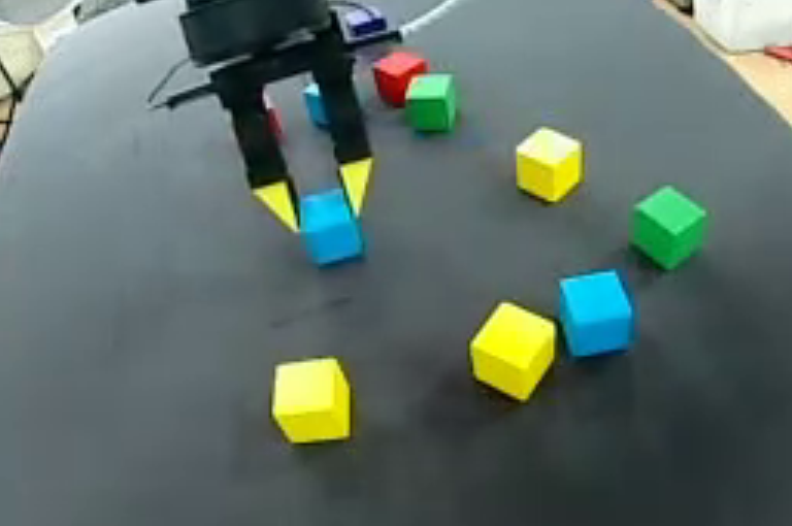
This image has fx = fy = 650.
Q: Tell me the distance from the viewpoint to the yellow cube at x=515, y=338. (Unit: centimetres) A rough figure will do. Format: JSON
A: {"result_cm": 31}
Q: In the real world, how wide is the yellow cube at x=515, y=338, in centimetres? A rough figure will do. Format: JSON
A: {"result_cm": 4}
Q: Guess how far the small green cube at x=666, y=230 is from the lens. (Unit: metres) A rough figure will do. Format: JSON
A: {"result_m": 0.33}
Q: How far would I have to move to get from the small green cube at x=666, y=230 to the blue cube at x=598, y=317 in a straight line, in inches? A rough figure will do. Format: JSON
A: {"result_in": 3}
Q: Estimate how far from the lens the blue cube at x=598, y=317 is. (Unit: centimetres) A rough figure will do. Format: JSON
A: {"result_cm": 31}
